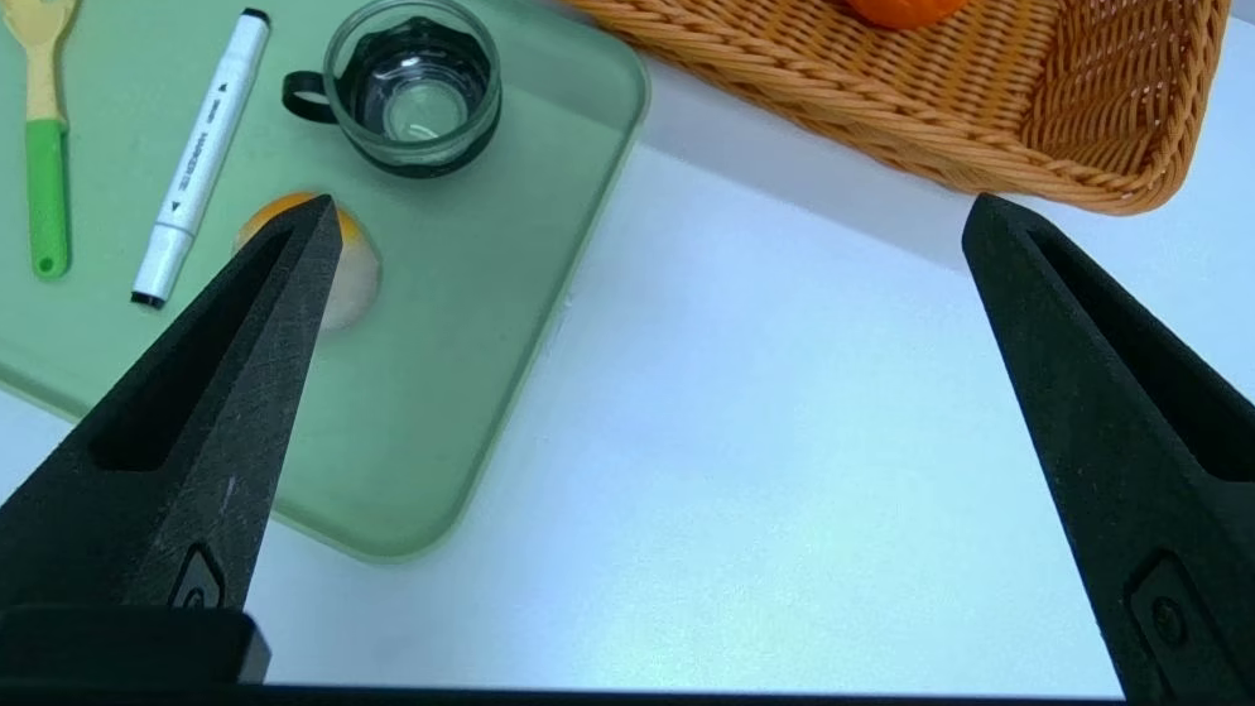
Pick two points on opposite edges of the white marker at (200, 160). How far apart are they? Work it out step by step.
True span ≈ 15.1 cm
Endpoints: (146, 303), (259, 10)
Apparent span = √((259 − 146)² + (303 − 10)²) = 314 px
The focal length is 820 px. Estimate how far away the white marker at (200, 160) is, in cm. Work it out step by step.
Depth = focal length × true span ÷ apparent span = 820 × 15.1 ÷ 314 = 39.4 cm
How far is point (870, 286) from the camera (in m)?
0.393
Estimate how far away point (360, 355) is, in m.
0.369
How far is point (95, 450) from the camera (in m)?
0.075
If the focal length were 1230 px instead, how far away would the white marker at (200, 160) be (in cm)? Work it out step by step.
Depth = focal length × true span ÷ apparent span = 1230 × 15.1 ÷ 314 = 59.1 cm
